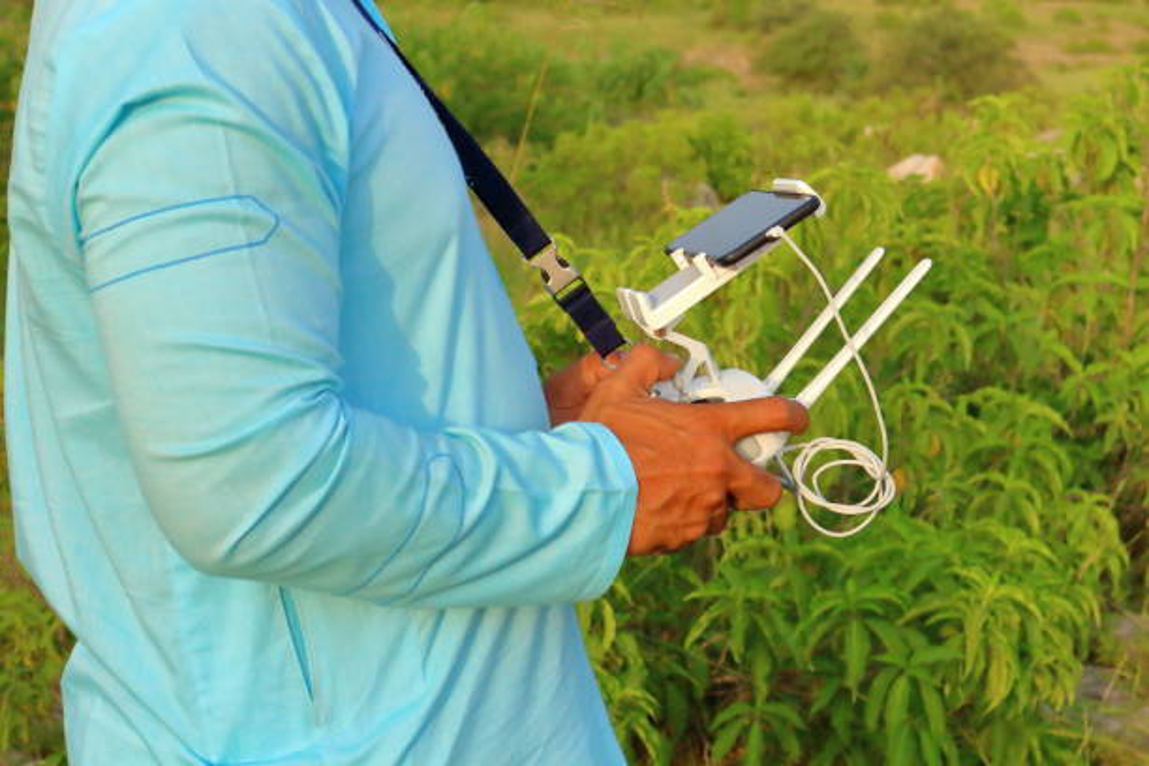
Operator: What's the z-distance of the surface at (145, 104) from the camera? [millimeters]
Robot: 1326 mm
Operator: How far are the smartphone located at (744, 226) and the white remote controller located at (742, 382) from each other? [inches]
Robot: 4.1 in
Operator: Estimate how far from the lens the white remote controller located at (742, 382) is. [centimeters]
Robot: 163.5 cm
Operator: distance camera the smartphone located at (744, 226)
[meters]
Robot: 1.630 m
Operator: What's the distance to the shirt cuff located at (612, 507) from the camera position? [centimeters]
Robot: 146.4 cm
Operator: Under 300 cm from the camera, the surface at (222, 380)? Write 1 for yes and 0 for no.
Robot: 1
